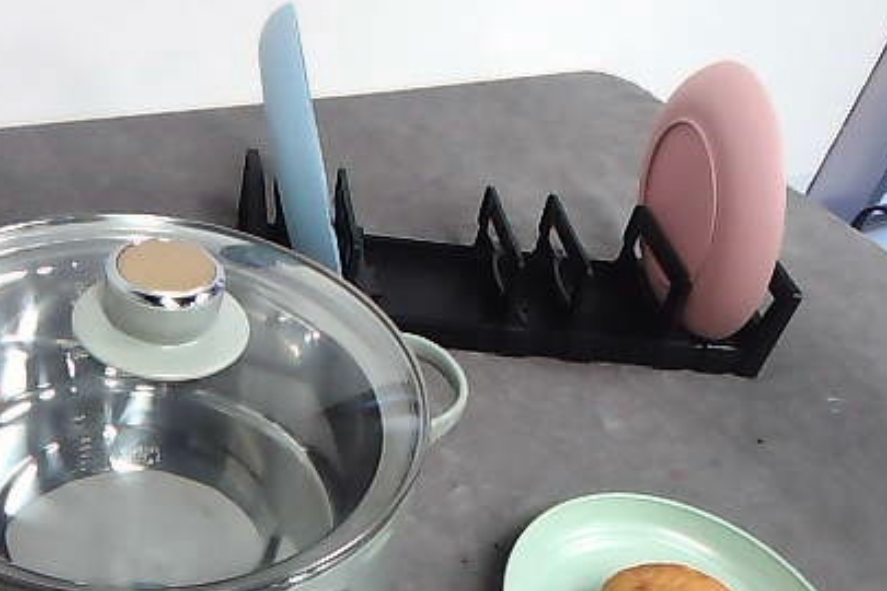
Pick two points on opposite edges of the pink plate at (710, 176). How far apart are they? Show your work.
Real span ≈ 19.6 cm
Edges: (712, 64), (712, 338)
Span in the image = 338 − 64 = 274 px
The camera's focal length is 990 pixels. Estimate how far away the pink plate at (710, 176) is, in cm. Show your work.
Distance = focal length × real span ÷ span in the image = 990 × 19.6 ÷ 274 = 70.8 cm
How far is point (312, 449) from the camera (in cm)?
53.9
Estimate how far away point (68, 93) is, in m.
0.84
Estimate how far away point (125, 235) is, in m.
0.51
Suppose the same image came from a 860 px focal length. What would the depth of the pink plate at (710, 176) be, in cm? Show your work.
Distance = focal length × real span ÷ span in the image = 860 × 19.6 ÷ 274 = 61.5 cm
